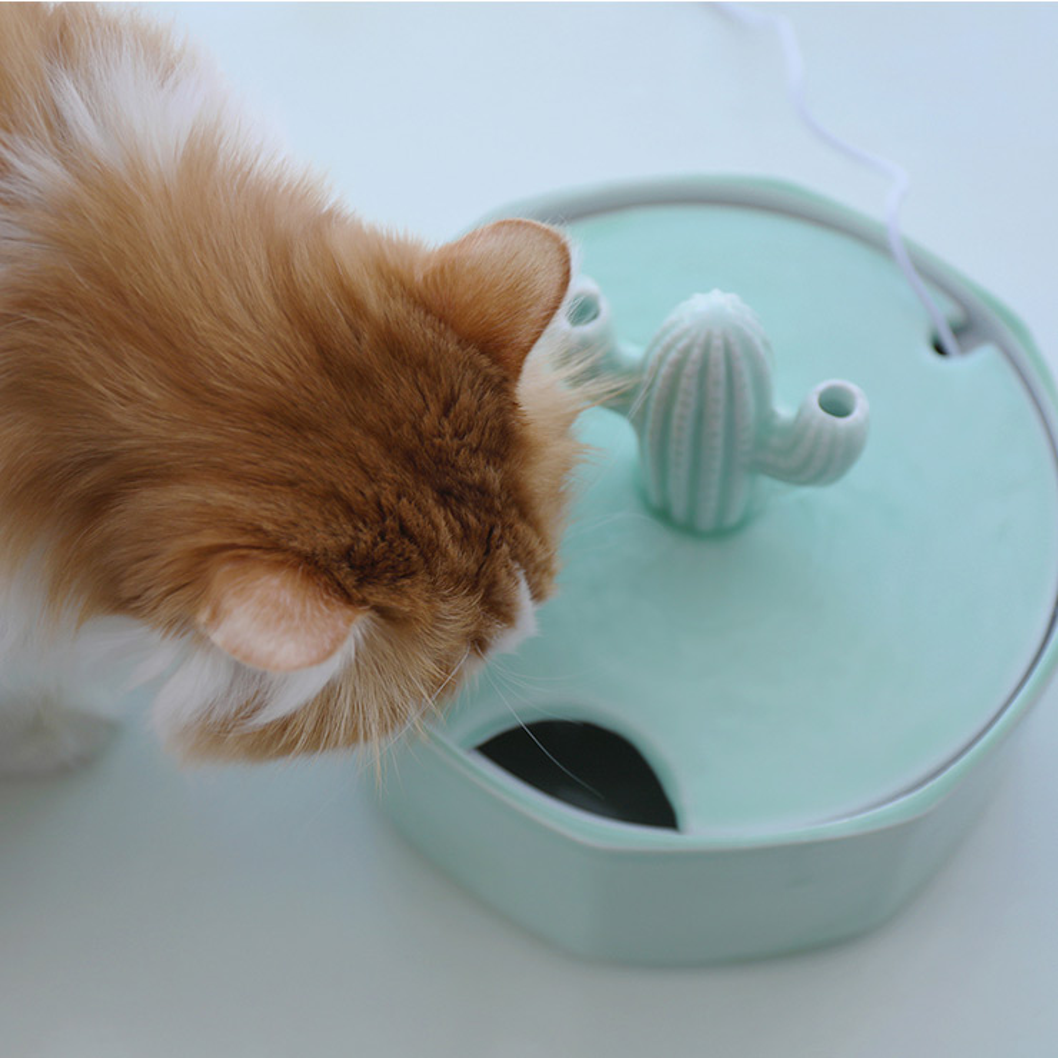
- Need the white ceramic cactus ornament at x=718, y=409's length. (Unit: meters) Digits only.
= 0.088
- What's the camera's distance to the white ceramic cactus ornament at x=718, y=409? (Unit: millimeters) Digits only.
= 492
